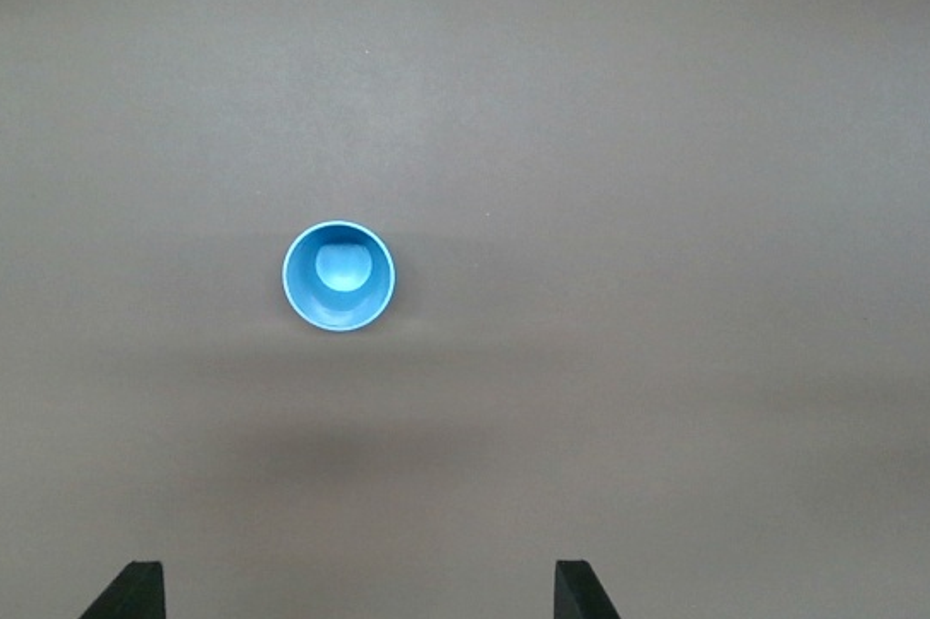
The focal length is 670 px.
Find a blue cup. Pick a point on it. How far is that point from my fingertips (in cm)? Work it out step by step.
Where the fingertips would meet: pixel (362, 576), depth ≈ 16.4 cm
Blue cup: pixel (339, 267), depth ≈ 56.1 cm
Forward = object depth − fingertip depth = 56.1 − 16.4 = 39.7 cm
Right of the fingertips ≈ -4.4 cm
Down from the fingertips ≈ -11.1 cm
Straight-line distance = √(forward² + right² + down²) = √(39.7² + (-4.4)² + (-11.1)²) = 41.5 cm
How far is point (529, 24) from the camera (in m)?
0.545
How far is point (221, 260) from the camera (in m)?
0.566
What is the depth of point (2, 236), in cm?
55.0
